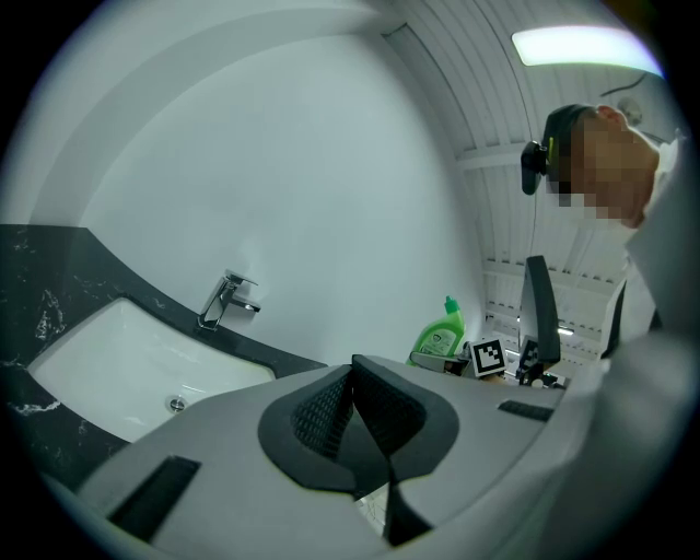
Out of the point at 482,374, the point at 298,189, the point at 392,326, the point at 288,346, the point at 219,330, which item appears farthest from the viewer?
the point at 392,326

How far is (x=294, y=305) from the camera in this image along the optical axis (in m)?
0.55

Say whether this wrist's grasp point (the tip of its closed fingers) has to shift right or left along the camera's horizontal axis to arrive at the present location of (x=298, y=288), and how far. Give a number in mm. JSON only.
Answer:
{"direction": "left", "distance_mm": 189}

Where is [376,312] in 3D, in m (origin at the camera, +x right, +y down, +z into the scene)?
(0.129, 0.176, 0.806)

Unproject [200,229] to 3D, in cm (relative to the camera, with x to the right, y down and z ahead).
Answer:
(-40.5, -13.0, 34.6)

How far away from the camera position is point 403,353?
3.454 ft

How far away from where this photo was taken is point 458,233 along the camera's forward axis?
1301 millimetres

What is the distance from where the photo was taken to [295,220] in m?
0.50

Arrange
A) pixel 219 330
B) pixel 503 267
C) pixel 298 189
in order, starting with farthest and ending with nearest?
pixel 503 267
pixel 298 189
pixel 219 330

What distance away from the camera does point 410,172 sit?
2.580 ft

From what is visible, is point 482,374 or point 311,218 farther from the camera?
point 311,218

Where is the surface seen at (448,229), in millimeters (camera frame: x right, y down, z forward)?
(765, -375, 1155)

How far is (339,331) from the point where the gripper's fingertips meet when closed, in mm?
611

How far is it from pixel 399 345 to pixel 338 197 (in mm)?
925

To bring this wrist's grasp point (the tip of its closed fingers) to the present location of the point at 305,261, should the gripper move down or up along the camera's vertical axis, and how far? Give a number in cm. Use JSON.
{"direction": "up", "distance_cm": 10.5}

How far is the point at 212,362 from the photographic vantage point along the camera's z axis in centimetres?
28.3

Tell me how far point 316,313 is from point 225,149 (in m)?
0.61

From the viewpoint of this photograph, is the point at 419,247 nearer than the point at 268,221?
No

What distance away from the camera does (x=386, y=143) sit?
65.7cm

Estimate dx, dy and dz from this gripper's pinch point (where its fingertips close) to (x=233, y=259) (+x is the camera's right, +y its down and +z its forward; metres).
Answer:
(-0.345, -0.103, 0.306)

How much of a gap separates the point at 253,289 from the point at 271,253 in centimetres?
12.5

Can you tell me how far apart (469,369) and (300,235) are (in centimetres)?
56.7

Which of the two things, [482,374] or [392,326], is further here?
[392,326]

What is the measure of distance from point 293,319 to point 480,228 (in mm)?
2344

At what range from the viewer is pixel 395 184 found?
732mm

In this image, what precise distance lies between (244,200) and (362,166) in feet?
1.55

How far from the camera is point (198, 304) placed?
14.59 inches
